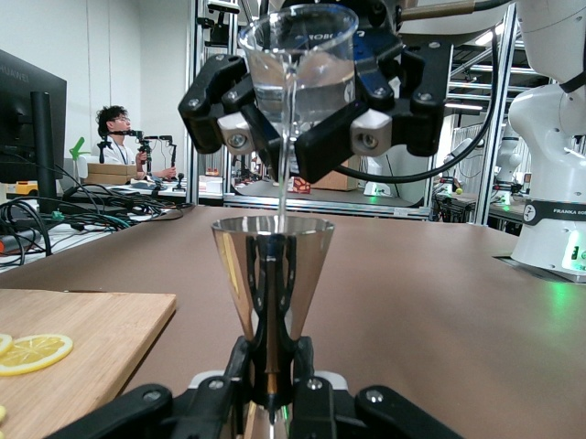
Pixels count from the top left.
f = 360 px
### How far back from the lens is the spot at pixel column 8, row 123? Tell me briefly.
Depth: 87.2 centimeters.

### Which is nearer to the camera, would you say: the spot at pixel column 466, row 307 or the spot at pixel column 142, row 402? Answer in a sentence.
The closer one is the spot at pixel column 142, row 402.

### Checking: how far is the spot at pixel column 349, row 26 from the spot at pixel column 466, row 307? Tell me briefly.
Just about 46.8 centimeters.

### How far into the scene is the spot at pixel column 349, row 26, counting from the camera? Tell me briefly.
Maybe 16.7 centimeters.

